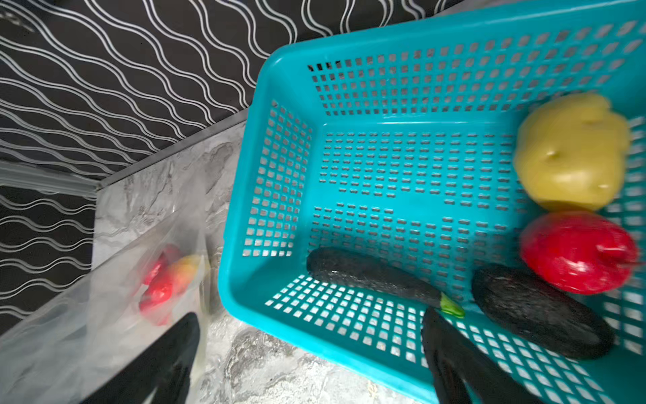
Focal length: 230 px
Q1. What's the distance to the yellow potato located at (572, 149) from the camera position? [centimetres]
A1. Approximately 17.6cm.

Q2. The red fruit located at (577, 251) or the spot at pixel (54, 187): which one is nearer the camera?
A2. The red fruit located at (577, 251).

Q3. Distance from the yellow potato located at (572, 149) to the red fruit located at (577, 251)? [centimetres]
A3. Approximately 7.3cm.

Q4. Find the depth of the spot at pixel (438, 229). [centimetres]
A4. Approximately 24.7cm.

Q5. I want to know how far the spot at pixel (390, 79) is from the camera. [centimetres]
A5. Approximately 23.4cm.

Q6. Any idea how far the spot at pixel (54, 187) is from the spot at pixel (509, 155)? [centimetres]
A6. Approximately 84.4cm.

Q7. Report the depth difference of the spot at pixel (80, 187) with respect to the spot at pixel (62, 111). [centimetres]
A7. Approximately 18.1cm.

